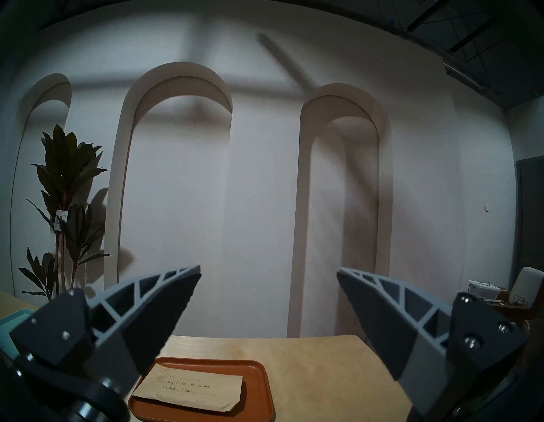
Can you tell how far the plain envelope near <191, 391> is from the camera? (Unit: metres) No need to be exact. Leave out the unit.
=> 0.30
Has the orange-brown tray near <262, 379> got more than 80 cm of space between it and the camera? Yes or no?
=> No.
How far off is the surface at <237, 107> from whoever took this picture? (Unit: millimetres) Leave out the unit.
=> 1443
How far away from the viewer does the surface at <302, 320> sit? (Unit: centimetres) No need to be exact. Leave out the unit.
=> 164
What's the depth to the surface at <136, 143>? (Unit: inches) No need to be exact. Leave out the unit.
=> 59
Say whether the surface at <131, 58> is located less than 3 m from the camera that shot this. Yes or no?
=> Yes.
